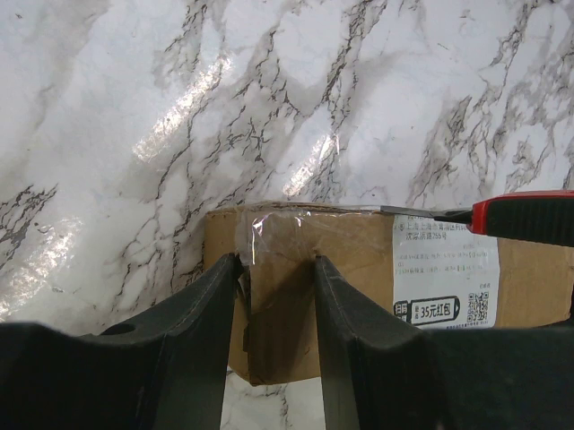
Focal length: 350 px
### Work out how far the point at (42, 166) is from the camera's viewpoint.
16.4 centimetres

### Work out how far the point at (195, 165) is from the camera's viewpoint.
19.6 centimetres

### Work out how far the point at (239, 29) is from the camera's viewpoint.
20.5 centimetres

